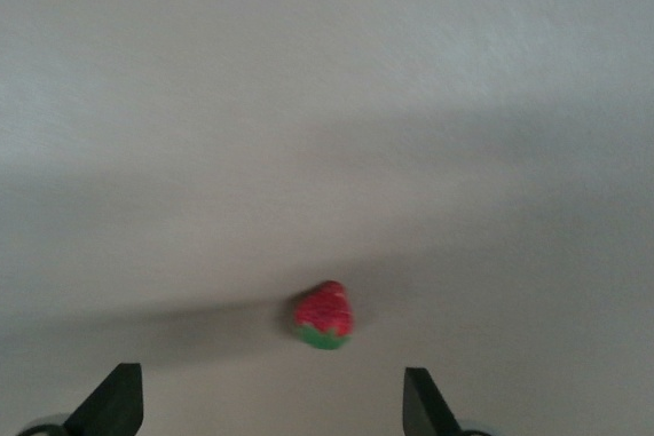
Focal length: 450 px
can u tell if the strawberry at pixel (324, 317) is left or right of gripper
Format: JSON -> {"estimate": "right"}
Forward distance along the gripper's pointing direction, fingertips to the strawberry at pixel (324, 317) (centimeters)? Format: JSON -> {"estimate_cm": 7.2}
